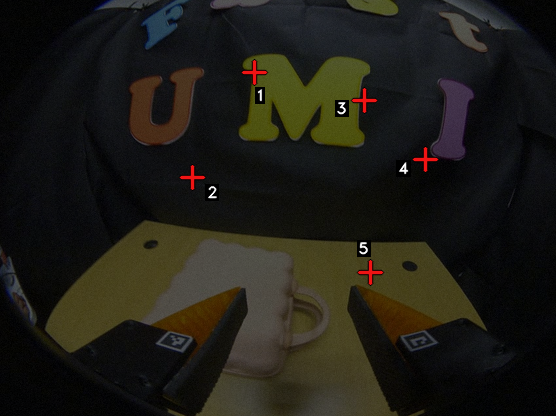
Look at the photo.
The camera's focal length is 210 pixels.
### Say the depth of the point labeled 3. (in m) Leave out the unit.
0.434

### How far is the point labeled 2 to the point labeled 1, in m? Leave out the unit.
0.396

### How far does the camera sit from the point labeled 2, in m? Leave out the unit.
0.615

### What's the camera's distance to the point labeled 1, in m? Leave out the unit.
0.450

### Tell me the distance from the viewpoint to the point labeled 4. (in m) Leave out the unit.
0.471

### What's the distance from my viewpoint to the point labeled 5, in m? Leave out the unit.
0.499

